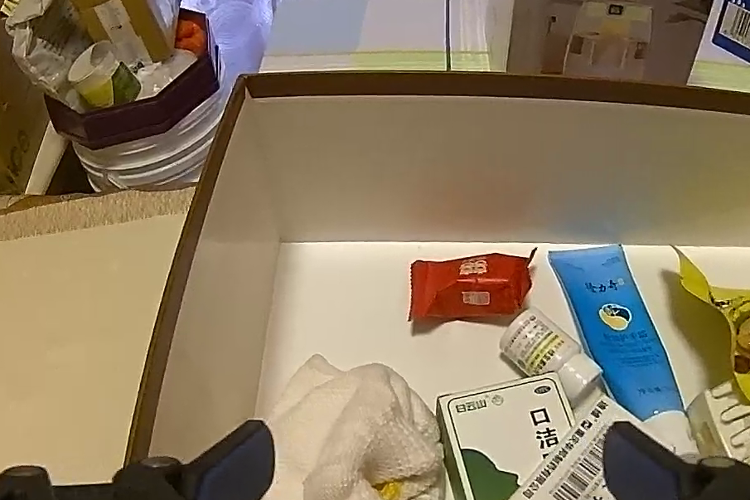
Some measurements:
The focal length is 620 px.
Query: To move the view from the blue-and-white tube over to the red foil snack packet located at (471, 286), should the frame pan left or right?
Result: left
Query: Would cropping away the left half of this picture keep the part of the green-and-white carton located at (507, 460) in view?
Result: yes
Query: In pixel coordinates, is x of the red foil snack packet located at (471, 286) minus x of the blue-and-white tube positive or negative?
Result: negative
